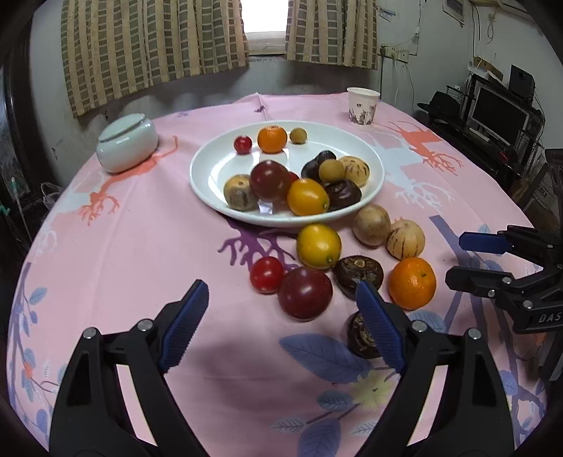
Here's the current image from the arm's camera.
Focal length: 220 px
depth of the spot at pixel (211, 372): 0.126 metres
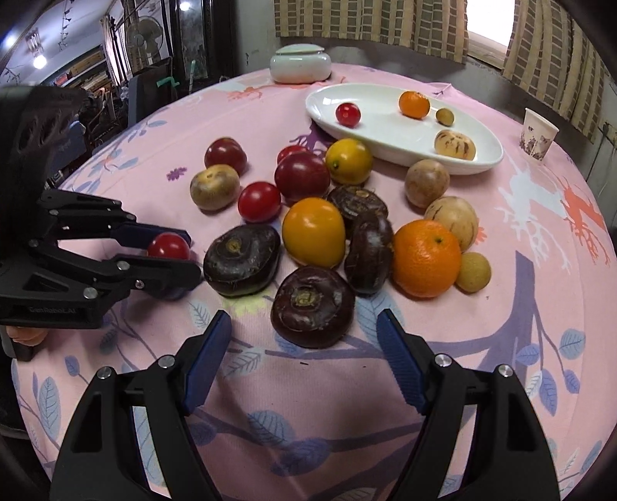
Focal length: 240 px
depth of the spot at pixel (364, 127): 0.252 metres
